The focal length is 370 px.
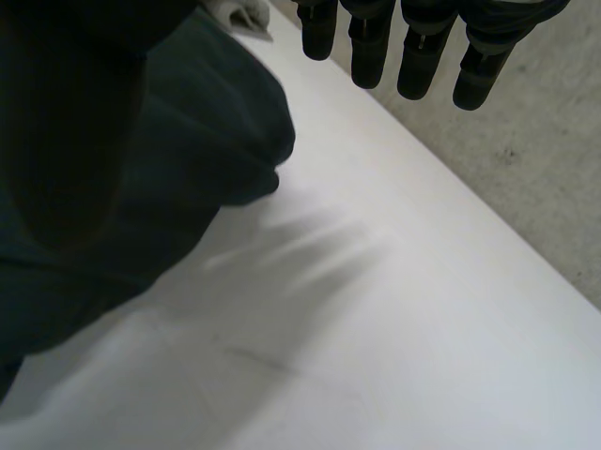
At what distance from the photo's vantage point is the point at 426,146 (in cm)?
61.6

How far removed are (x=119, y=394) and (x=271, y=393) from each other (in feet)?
0.229

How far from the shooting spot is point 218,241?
23.2cm

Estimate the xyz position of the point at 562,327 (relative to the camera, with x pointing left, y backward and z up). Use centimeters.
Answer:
(-29.5, -40.8, -11.8)

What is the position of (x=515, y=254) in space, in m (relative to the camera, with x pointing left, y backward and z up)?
(-0.289, -0.488, -0.043)

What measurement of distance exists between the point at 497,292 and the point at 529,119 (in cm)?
28.6

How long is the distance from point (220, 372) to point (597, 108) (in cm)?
56.1

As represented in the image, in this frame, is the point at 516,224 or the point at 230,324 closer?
the point at 230,324

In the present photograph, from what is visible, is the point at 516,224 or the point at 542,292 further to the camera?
the point at 516,224

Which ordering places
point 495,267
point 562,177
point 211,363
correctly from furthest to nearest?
point 562,177, point 495,267, point 211,363

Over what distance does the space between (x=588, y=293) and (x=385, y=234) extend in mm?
392

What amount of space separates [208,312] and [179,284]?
0.86 inches

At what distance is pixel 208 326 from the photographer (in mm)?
189

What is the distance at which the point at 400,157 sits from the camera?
50.5 centimetres

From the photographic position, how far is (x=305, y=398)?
0.189m

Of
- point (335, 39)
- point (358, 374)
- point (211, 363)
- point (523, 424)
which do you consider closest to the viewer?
point (211, 363)

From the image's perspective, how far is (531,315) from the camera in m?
0.386

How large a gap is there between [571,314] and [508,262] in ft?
0.324

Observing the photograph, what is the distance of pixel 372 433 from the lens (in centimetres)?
19.5

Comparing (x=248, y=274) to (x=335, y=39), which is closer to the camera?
(x=248, y=274)

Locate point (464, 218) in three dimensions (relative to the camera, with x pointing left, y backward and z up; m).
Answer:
(-0.216, -0.477, 0.004)

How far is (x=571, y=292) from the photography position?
1.677 ft

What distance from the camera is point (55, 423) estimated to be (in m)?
0.133
